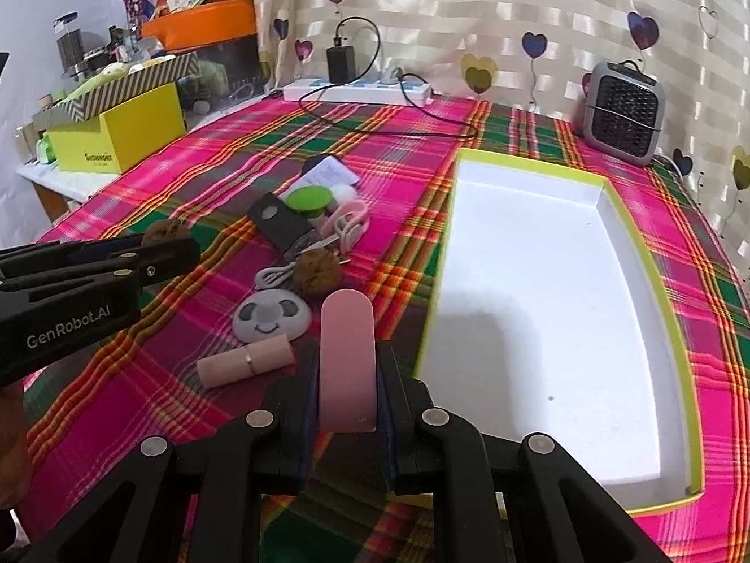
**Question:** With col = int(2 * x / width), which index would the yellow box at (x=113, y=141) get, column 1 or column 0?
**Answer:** column 0

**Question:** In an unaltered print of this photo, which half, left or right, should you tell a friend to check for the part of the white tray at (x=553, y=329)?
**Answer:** right

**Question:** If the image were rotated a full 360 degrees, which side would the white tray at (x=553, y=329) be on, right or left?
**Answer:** right

